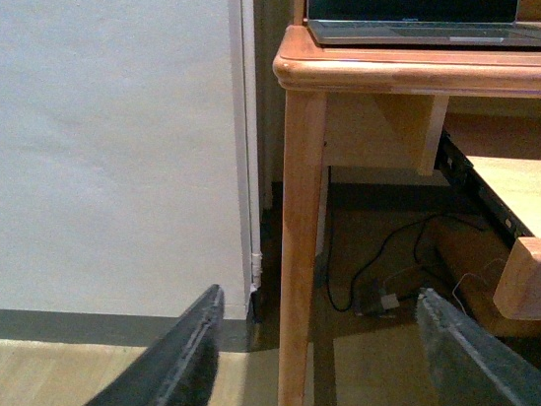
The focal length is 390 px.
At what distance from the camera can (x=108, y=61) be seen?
651mm

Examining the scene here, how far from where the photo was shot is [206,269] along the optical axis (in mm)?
858

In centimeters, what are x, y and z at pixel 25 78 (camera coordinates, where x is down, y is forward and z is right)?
(-20.7, 67.1, -40.7)

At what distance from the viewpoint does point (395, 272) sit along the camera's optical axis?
48.40 inches

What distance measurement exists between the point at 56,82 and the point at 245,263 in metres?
0.495

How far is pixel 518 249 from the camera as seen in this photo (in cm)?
21.5

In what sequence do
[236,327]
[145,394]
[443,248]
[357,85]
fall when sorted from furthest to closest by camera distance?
[443,248] → [236,327] → [357,85] → [145,394]

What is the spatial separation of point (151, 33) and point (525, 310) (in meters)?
0.622

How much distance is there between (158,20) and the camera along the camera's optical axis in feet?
2.034

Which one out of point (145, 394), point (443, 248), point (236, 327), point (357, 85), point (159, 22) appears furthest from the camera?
point (443, 248)

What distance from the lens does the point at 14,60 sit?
658mm

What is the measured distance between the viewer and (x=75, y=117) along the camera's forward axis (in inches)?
27.56

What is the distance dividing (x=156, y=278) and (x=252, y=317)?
10.19 inches

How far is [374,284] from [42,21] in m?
1.010

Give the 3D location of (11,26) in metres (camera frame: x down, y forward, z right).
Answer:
(-0.275, 0.633, -0.403)

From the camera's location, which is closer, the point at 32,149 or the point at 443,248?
the point at 32,149

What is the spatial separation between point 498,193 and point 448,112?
169 millimetres

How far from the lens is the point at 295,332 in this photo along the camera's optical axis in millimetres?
515

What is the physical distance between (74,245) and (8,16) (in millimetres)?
435

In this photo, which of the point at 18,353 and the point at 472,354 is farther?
the point at 18,353

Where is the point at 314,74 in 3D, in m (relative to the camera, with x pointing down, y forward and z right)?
(-0.107, 0.332, 0.037)

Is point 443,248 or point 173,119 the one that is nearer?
point 173,119

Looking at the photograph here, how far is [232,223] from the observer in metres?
0.799
